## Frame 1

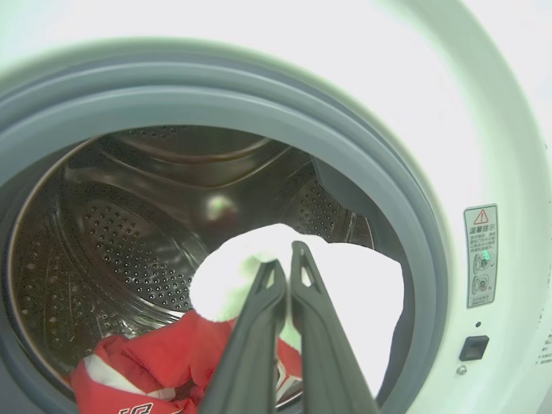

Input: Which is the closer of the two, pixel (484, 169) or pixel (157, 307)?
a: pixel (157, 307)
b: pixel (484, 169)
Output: b: pixel (484, 169)
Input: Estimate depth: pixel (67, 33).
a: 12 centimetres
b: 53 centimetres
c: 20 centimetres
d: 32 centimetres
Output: a: 12 centimetres
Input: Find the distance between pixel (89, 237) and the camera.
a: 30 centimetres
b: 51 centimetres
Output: b: 51 centimetres
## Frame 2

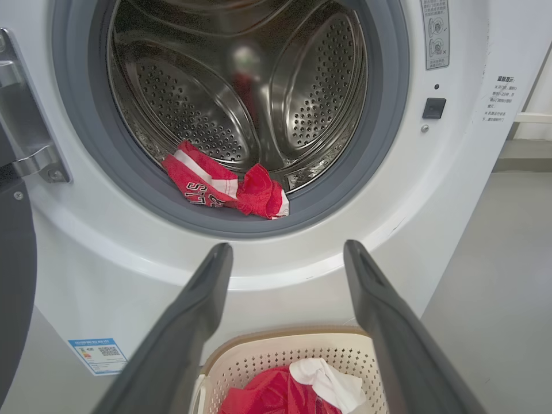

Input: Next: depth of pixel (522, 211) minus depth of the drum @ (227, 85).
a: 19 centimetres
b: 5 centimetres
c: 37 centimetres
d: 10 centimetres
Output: c: 37 centimetres
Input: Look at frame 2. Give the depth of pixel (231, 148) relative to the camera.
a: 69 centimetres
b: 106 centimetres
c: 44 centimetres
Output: a: 69 centimetres
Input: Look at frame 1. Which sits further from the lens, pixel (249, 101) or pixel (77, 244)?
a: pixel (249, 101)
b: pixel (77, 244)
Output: b: pixel (77, 244)
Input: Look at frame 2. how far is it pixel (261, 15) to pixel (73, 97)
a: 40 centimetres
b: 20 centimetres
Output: a: 40 centimetres
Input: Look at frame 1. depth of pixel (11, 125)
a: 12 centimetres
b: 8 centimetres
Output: a: 12 centimetres
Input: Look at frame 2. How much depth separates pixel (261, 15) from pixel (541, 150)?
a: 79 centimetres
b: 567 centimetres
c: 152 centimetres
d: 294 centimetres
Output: a: 79 centimetres
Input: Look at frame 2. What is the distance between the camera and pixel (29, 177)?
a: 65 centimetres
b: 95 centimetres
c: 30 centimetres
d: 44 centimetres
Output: c: 30 centimetres
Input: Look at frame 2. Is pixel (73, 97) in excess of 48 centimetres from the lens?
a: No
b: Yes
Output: a: No
